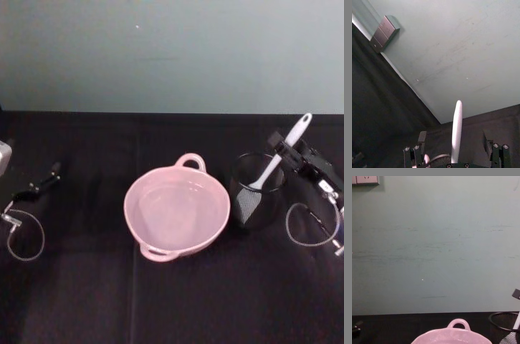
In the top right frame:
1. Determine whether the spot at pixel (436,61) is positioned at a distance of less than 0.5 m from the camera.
No
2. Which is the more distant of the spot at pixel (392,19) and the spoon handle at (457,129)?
The spot at pixel (392,19)
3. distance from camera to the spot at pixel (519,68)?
58.7 cm
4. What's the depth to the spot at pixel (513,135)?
28.2 cm
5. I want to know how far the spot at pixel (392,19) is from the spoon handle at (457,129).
77.8 cm
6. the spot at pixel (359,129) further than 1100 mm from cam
No
